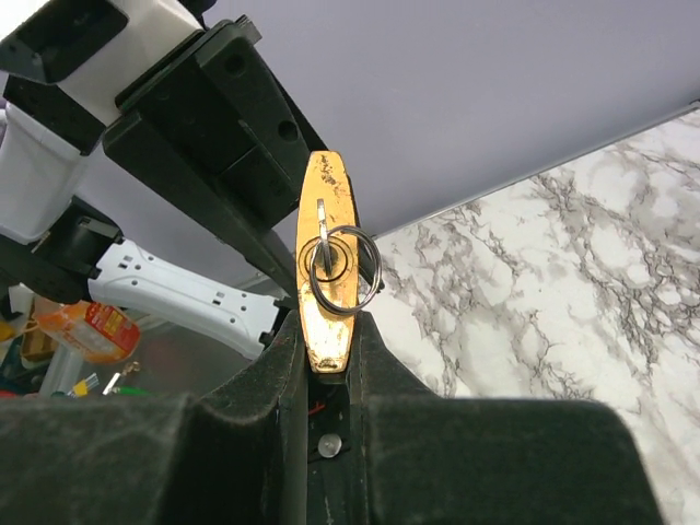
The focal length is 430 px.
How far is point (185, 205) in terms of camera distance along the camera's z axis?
0.185 meters

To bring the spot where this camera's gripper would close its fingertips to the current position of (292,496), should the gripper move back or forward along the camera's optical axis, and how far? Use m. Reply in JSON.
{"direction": "back", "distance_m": 0.070}

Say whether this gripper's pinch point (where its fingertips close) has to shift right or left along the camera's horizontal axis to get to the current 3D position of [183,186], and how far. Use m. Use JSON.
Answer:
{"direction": "left", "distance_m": 0.066}

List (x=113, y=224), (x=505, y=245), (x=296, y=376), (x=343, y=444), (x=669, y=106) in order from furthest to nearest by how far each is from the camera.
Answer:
1. (x=669, y=106)
2. (x=505, y=245)
3. (x=343, y=444)
4. (x=113, y=224)
5. (x=296, y=376)

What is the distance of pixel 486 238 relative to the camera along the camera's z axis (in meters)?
0.658

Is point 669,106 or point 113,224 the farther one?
point 669,106

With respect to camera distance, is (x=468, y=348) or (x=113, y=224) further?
(x=468, y=348)

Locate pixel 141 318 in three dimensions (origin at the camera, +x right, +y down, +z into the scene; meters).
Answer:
(-0.408, 0.104, 0.825)

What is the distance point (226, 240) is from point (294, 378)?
11.6 cm

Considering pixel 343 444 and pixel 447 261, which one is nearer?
pixel 343 444

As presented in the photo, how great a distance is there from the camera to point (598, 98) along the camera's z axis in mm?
705

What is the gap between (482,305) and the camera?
1.898 feet

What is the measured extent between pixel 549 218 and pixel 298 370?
63.2cm

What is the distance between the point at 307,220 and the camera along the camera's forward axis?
0.122 m

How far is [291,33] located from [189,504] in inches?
24.23

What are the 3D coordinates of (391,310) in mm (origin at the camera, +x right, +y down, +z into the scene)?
(56, 66, 631)

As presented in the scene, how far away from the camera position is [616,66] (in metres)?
0.674

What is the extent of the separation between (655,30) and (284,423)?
83.9cm

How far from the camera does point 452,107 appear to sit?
667 millimetres

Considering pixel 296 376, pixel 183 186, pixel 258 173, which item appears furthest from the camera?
pixel 258 173

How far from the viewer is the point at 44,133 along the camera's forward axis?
0.283 metres

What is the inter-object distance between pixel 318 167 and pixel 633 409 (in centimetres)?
46.0

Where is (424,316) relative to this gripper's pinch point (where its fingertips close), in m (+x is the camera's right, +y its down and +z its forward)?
(0.107, 0.053, 0.452)

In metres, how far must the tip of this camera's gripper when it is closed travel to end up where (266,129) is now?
0.088

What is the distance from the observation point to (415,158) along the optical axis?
713 mm

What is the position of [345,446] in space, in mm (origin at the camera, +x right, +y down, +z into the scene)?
(-9, 216, 509)

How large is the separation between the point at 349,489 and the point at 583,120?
683mm
